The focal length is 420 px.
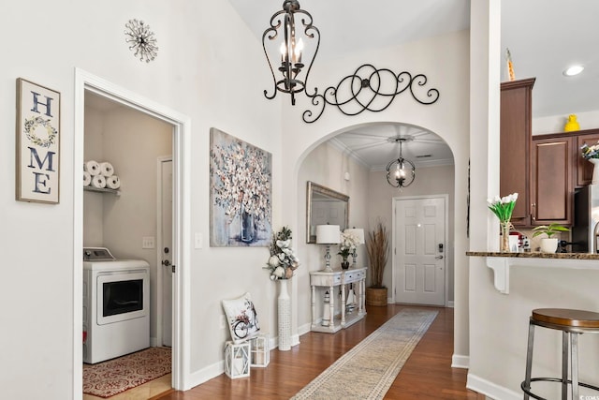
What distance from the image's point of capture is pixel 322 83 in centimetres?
461

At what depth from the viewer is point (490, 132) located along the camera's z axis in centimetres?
331

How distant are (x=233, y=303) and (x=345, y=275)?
2440mm

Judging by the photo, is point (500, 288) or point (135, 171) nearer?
point (500, 288)

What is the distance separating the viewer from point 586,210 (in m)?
4.46

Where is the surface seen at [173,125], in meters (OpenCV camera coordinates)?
(-0.98, -0.58, 3.29)

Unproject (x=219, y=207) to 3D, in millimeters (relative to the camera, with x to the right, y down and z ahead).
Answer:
(-686, 64, 3631)

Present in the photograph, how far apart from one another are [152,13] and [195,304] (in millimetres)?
2174

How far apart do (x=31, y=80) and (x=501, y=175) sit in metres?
3.45

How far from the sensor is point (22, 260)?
6.79ft

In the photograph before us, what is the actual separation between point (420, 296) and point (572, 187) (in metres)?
3.77

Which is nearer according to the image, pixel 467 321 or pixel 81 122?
pixel 81 122

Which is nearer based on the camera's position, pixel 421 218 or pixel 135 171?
pixel 135 171

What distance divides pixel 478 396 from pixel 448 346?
1.60 m

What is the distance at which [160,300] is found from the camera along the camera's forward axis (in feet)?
14.8

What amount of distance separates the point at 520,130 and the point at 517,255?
1.43 metres

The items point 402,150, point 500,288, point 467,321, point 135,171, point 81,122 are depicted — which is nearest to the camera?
point 81,122

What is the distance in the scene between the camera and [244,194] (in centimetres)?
398

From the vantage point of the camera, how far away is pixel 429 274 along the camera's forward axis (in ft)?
25.7

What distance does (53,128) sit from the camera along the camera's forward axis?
2.22m

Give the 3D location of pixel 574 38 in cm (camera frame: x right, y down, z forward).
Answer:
(252, -147, 388)

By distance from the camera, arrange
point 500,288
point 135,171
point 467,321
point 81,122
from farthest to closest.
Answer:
1. point 135,171
2. point 467,321
3. point 500,288
4. point 81,122

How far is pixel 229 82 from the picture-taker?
389 centimetres
